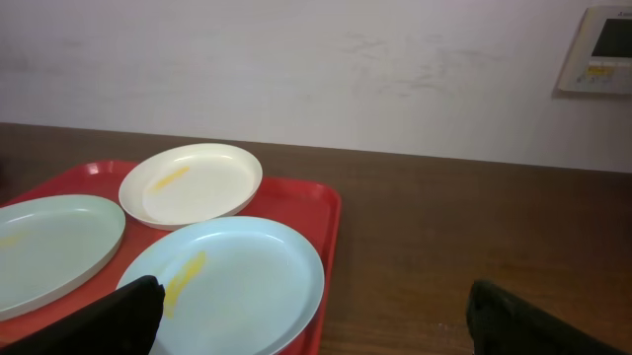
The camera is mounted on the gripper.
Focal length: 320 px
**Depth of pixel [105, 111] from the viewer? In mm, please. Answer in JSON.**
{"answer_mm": 655}

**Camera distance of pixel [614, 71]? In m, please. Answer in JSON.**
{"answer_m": 0.505}

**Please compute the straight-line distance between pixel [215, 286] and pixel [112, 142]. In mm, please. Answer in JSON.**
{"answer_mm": 460}

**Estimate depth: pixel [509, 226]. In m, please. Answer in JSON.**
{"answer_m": 0.423}

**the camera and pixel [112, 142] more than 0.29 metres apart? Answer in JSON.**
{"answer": true}

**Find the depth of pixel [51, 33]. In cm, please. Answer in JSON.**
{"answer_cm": 59.1}

